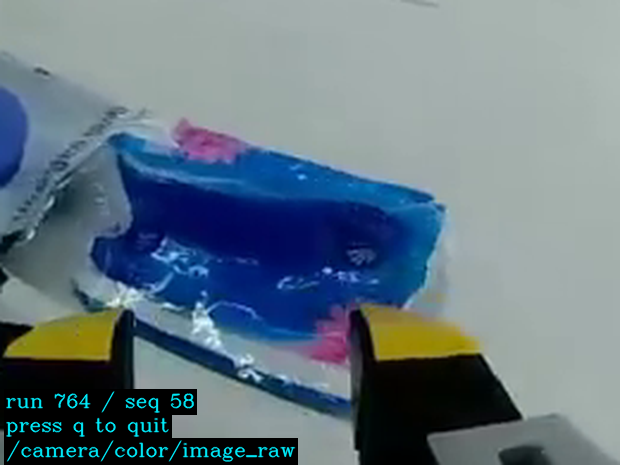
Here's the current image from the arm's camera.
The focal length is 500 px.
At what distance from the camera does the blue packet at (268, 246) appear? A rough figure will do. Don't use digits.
One hundred ninety-six millimetres
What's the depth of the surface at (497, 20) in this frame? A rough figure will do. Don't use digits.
Three hundred seventy millimetres
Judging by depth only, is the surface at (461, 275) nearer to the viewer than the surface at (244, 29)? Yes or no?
Yes
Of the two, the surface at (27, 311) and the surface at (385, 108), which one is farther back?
The surface at (385, 108)
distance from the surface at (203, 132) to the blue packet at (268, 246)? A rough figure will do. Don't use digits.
Eighty millimetres
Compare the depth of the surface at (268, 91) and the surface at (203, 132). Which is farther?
The surface at (268, 91)
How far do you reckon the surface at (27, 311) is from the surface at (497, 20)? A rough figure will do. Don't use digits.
Three hundred eighty-seven millimetres
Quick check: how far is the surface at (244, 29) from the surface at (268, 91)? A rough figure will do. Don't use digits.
Seventy-six millimetres
